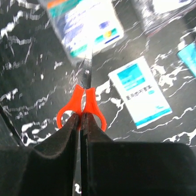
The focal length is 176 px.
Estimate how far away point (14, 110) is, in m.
0.316
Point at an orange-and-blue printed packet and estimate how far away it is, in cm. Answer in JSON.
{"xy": [82, 21], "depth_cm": 26.7}
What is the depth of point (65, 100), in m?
0.298
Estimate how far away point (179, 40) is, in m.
0.255
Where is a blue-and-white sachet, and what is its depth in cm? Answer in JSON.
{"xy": [138, 97], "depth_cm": 27.7}
